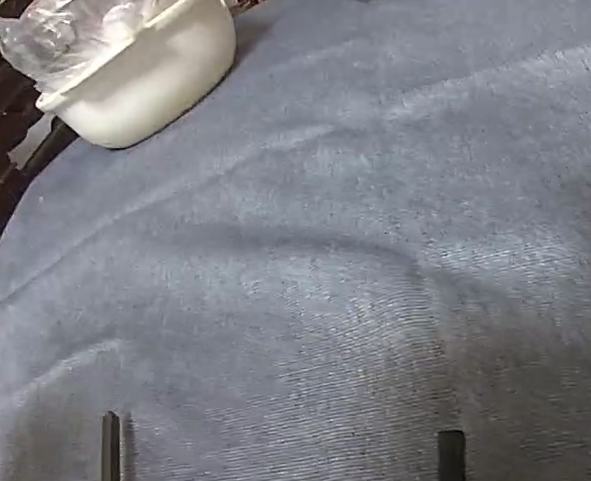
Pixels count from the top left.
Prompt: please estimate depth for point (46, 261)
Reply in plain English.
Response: Approximately 36.4 cm.

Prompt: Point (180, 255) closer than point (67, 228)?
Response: yes

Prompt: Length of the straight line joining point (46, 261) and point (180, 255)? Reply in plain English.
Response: Close to 16.5 cm.

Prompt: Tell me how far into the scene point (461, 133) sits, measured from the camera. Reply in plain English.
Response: Roughly 22.2 cm from the viewpoint.

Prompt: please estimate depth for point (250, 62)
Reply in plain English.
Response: Close to 42.4 cm.

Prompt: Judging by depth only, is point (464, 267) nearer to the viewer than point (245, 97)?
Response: yes

